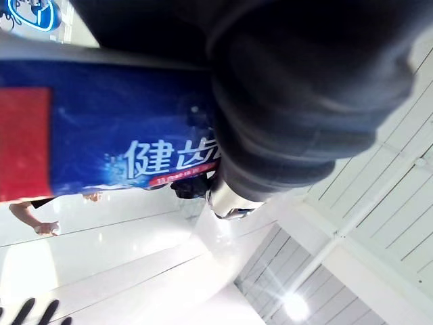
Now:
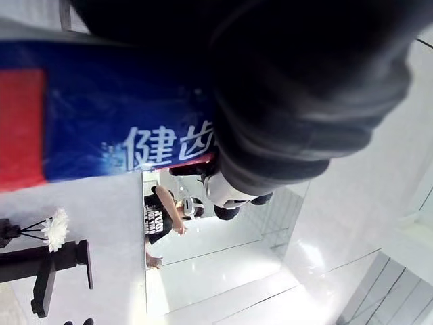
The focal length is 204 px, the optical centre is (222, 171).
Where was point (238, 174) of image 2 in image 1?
on the gripper
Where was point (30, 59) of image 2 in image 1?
on the gripper
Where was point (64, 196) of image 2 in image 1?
out of view
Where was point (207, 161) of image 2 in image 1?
on the gripper
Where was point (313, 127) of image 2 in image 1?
on the gripper
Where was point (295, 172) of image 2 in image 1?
on the gripper
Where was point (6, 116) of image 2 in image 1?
on the gripper
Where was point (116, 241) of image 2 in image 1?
out of view
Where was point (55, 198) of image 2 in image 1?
out of view
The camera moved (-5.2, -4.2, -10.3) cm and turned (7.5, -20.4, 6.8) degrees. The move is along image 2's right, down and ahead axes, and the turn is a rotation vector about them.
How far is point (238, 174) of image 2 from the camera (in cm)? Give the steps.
Match in image 1: it moves with the camera, so can't triangulate
Depth ≈ 7.8 cm
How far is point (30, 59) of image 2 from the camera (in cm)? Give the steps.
Match in image 1: it moves with the camera, so can't triangulate
Depth ≈ 4.7 cm
